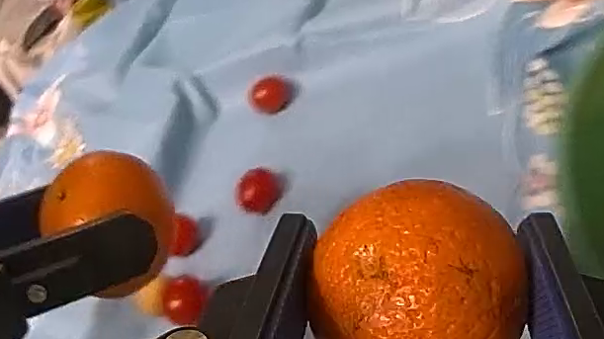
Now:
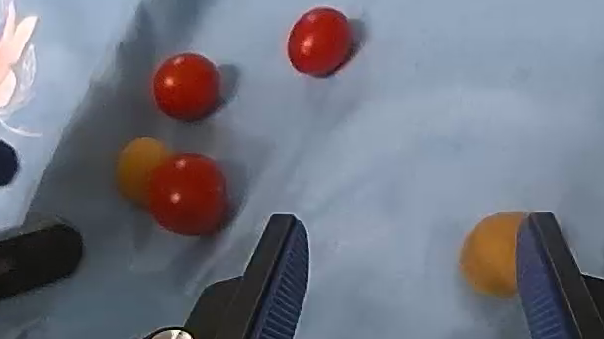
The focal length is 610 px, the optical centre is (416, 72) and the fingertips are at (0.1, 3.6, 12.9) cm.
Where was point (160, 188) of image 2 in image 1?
[166, 300]
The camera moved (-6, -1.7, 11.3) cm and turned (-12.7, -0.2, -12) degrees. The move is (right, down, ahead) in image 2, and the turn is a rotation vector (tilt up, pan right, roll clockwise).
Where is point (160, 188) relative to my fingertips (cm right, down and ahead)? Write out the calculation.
In image 1: (166, 300)
Lens distortion: too large to triangulate
Estimated depth ≈ 20.7 cm
Right of the camera ≈ -9.4 cm
Down from the camera ≈ 4.2 cm
Offset = (right, down, depth) - fingertips = (-9.4, 4.2, 20.7) - (0.1, 3.6, 12.9) = (-9.5, 0.6, 7.8) cm
Between the fingers? no
